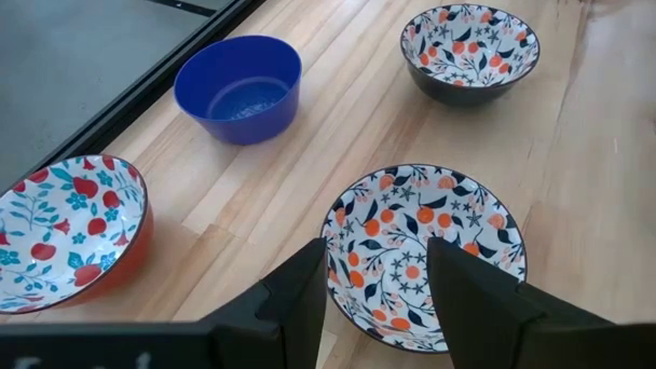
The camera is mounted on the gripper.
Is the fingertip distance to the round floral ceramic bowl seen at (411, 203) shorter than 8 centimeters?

no

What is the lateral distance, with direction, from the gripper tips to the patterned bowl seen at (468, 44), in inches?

right: 4.4 inches

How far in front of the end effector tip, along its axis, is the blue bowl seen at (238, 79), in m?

about 0.296 meters

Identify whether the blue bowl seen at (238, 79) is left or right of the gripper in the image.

left

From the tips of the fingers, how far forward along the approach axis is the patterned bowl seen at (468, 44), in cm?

about 29.0 centimeters

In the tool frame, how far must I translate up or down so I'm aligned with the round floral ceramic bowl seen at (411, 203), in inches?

down: 1.5 inches

